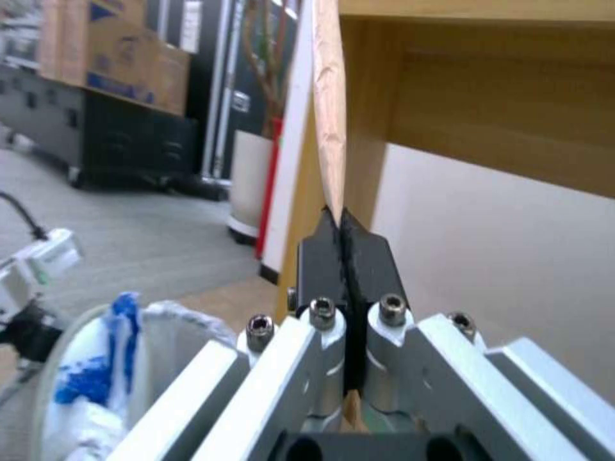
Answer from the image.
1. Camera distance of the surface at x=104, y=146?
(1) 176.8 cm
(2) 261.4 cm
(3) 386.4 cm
1
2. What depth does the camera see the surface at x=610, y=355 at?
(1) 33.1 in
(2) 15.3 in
1
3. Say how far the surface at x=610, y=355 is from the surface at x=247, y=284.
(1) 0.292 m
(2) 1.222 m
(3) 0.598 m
2
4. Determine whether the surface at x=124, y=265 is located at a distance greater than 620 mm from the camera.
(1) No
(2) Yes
2
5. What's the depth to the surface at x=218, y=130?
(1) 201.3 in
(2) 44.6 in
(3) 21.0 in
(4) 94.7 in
4
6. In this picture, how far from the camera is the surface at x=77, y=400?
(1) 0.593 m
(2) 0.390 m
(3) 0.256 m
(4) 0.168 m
3
